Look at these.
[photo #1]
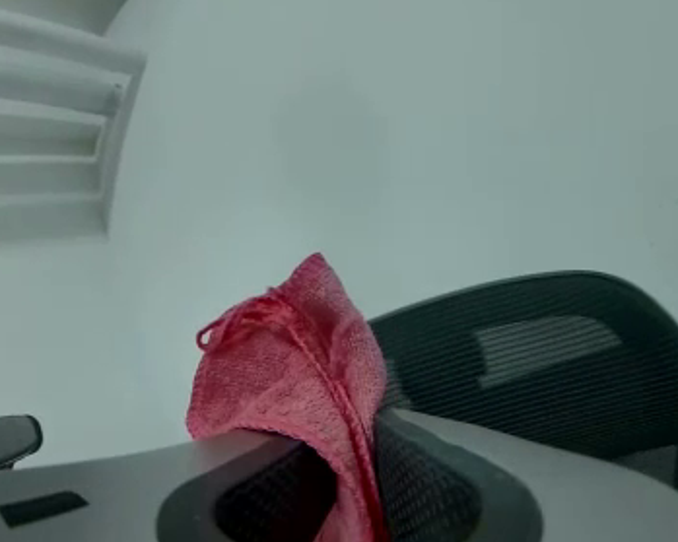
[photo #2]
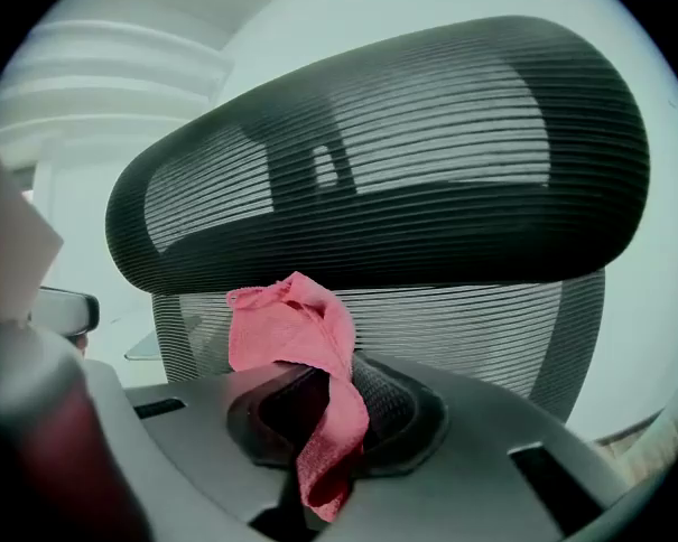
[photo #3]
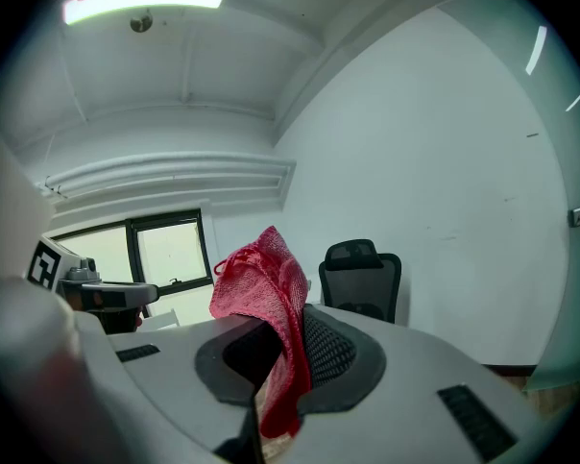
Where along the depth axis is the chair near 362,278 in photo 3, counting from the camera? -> 79 centimeters
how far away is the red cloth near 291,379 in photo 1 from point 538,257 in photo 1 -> 44 centimeters
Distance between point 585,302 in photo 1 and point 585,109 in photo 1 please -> 38 centimeters
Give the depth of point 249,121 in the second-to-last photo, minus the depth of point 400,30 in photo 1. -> -34 centimeters
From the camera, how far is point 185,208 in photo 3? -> 152 centimeters
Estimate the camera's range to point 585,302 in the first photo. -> 16 centimeters
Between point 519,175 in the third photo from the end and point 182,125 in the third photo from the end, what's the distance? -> 82 centimeters
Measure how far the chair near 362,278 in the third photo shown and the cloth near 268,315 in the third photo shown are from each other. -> 86 centimeters
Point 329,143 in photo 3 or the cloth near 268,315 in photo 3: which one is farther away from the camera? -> point 329,143 in photo 3
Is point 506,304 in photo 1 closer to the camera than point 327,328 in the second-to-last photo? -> no
